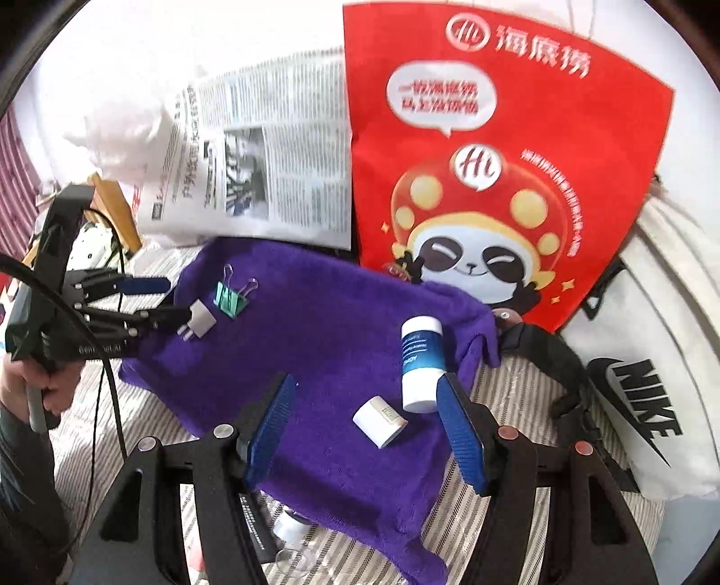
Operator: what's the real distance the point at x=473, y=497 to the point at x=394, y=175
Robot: My estimate is 26.3 cm.
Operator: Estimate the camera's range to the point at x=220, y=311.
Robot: Depth: 28.4 cm.
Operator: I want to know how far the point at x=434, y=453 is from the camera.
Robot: 16.9 cm, roughly.
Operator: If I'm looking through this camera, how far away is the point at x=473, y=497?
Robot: I'd say 16.8 cm.
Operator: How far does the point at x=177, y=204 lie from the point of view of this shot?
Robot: About 25.1 cm.
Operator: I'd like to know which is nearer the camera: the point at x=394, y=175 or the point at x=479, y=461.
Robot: It's the point at x=479, y=461.
